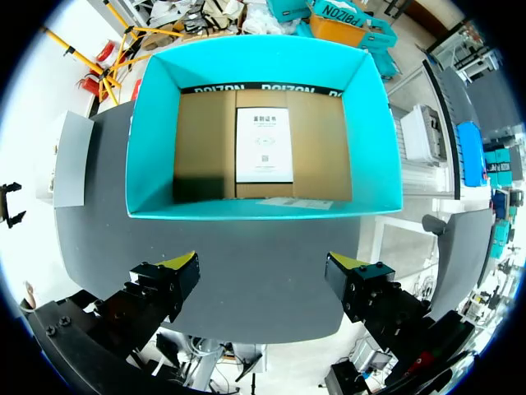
Input: gripper aperture needed for the white sheet?
Options: 58 mm | 113 mm | 30 mm | 220 mm
Output: 113 mm
Input: Distance between the teal shoebox at pixel (149, 141) and the white sheet at pixel (264, 144) please
Options: 223 mm | 1066 mm | 2331 mm | 487 mm
Output: 223 mm
Input: How far does the teal shoebox lie from the point of view of this shot?
Options: 337 mm | 119 mm | 168 mm | 238 mm
Output: 238 mm
